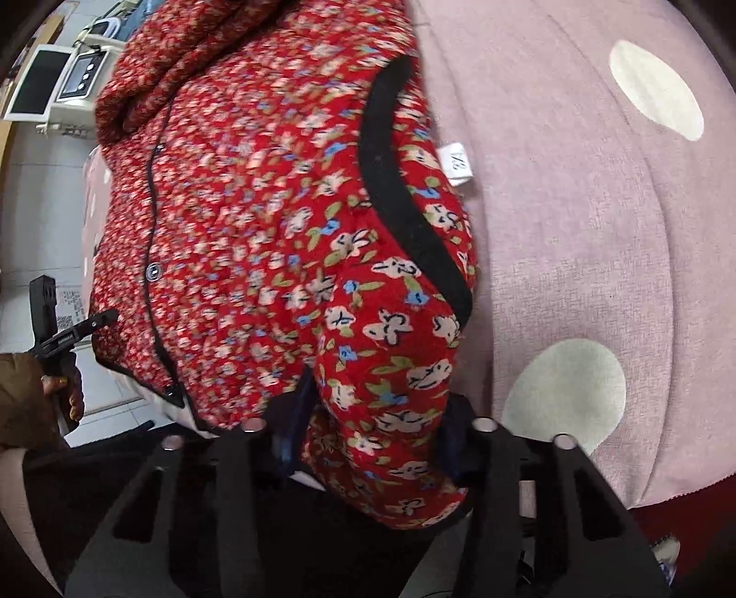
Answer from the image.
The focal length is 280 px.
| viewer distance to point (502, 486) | 5 centimeters |
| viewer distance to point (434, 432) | 9 centimeters |
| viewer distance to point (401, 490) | 9 centimeters |
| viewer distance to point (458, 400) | 9 centimeters |
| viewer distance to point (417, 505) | 9 centimeters |
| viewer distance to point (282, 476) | 6 centimeters |
